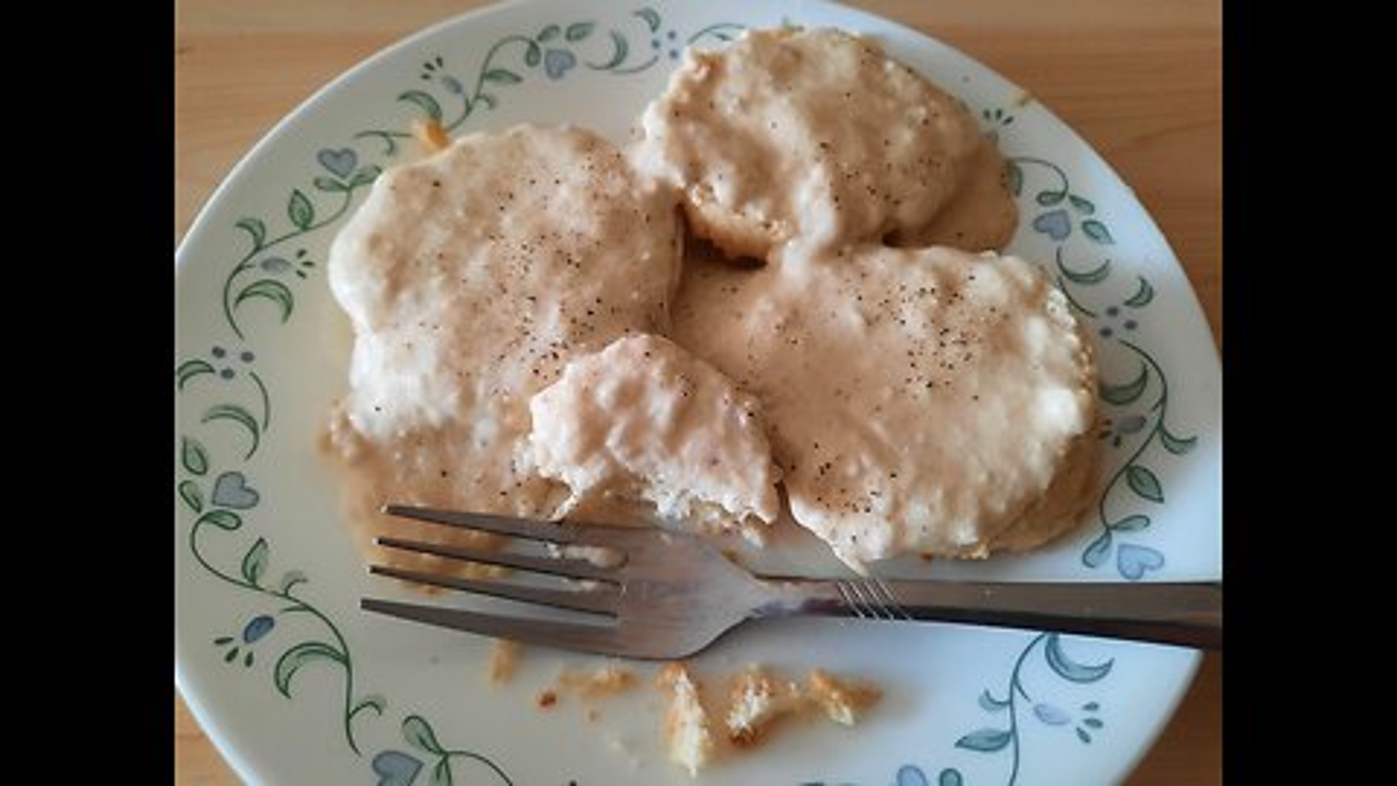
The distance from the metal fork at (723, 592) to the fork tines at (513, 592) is 41 mm.
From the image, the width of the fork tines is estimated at 23 mm.
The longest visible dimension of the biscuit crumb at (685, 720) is 21 mm.
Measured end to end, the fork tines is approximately 48 mm.
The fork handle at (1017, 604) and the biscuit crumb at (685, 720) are 67 mm apart.
